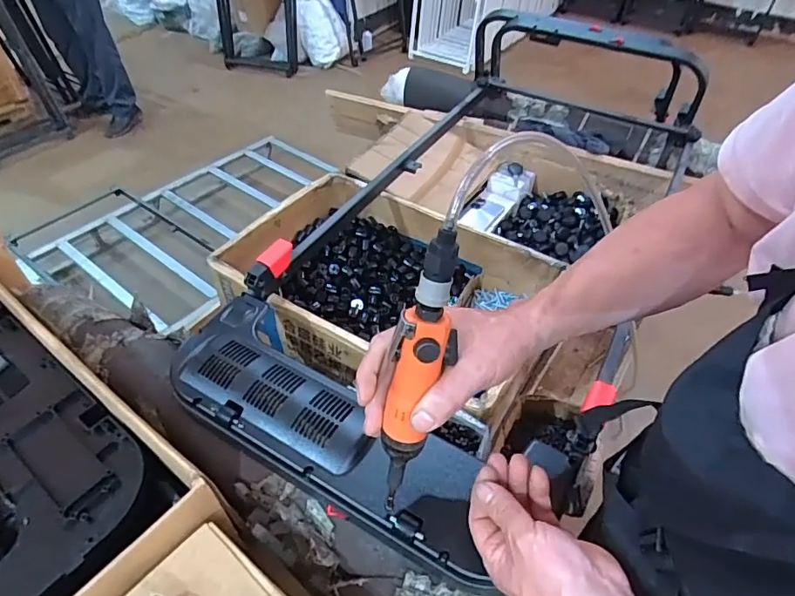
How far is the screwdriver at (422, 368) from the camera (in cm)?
40.7
